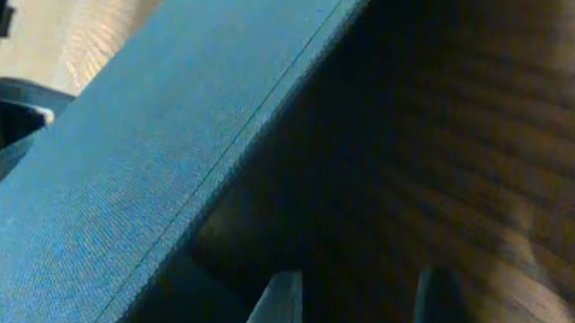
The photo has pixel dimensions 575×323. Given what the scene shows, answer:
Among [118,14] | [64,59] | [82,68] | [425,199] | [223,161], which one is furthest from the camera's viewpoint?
[64,59]

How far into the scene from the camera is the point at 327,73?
18.5cm

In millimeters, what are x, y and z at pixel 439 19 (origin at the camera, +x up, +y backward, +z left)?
(37, -141, -39)

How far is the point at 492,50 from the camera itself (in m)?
0.12

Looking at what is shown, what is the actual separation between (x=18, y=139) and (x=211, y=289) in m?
0.19

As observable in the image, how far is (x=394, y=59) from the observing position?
155mm

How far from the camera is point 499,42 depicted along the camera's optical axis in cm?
12.3

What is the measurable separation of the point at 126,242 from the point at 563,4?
0.316 ft

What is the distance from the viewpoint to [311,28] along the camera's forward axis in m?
0.10

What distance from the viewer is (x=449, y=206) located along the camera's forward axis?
12.8cm

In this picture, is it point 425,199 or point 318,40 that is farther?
point 425,199

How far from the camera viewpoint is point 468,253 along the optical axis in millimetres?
122

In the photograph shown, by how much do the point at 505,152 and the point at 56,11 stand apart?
2.969ft

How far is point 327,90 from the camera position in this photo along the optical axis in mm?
183

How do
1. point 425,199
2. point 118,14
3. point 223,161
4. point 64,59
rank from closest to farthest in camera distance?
point 223,161 < point 425,199 < point 118,14 < point 64,59

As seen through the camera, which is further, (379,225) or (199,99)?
(379,225)

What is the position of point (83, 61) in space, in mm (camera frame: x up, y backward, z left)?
(119, -653, 239)

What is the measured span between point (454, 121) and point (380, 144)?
27 mm

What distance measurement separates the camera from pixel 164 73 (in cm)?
16.2

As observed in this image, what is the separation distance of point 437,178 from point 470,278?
0.02 meters

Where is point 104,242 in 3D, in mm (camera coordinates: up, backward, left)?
(-15, -108, 34)
